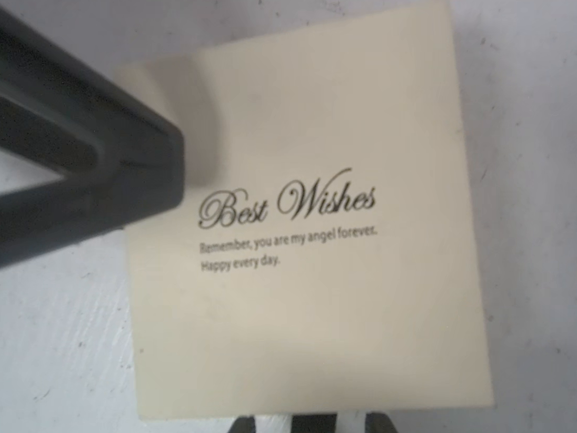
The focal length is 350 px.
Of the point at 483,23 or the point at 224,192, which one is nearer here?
the point at 224,192

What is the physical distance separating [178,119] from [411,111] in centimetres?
5.7

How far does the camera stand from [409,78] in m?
0.085

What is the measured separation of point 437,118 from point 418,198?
0.018 meters

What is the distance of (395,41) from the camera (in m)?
0.087

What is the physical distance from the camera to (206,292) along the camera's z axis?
88 millimetres

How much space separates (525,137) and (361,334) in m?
0.075

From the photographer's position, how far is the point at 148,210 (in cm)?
7.2

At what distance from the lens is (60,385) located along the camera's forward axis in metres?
0.122

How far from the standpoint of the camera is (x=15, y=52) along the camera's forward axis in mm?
55

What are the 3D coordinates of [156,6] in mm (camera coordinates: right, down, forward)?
(-48, -70, 126)

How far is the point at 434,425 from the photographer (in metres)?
0.105

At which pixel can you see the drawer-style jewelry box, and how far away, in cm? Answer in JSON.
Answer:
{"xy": [305, 238], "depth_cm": 8.7}

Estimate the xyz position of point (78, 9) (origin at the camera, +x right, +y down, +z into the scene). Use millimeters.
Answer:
(-80, -73, 131)

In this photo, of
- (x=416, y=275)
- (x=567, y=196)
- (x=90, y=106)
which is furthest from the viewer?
(x=567, y=196)

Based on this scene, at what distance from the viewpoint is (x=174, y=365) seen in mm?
88

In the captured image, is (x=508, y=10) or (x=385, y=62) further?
(x=508, y=10)

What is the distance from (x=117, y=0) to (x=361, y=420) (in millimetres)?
159
